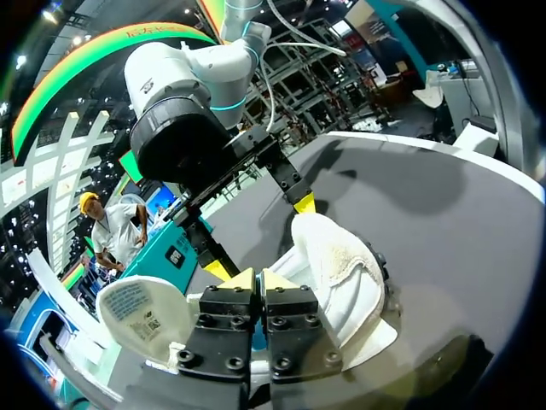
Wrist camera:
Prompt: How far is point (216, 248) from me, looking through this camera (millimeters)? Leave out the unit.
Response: 173

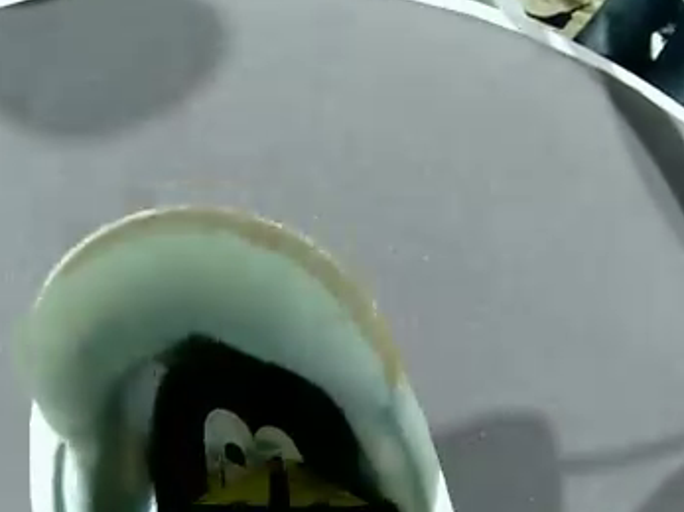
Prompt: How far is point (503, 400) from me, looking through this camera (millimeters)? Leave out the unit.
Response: 164

